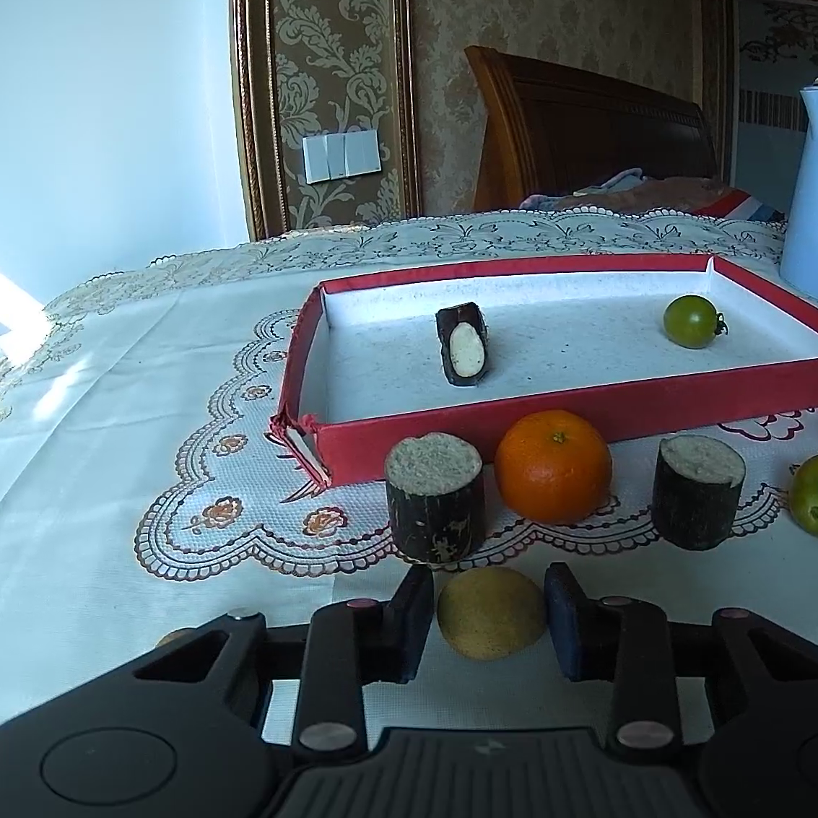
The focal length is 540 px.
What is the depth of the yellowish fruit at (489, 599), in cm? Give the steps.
Actual size ≈ 2.5 cm
Endpoints: (487, 567), (494, 659)
Size in pixels = sqrt((494 - 487)^2 + (659 - 567)^2) = 92 px
Distance = focal length * actual size / size in pixels = 540 * 2.5 / 92 = 14.7 cm
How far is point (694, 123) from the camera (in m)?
2.133
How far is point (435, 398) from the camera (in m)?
0.271
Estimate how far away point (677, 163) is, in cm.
195.7
